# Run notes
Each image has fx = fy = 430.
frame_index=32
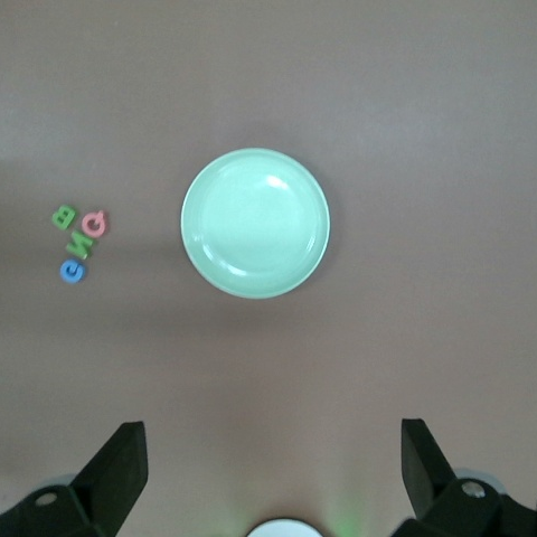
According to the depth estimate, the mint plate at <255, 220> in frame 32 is 59.9 cm from the camera.
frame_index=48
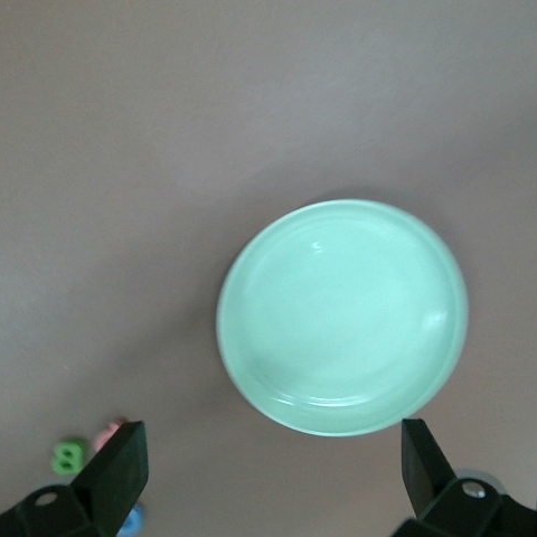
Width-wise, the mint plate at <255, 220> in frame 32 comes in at 19.8 cm.
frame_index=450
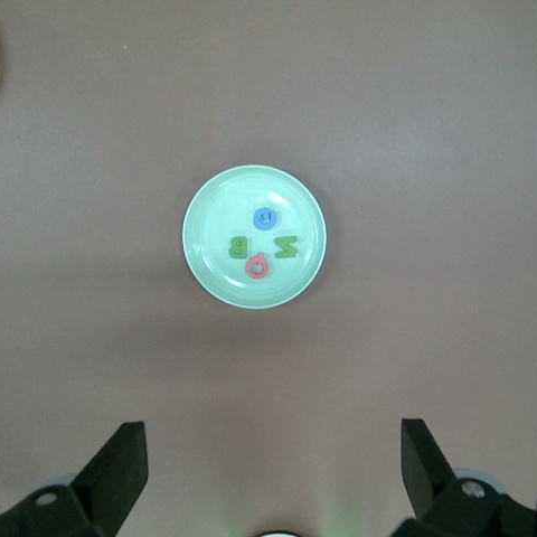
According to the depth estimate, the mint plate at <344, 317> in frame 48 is 36.7 cm from the camera.
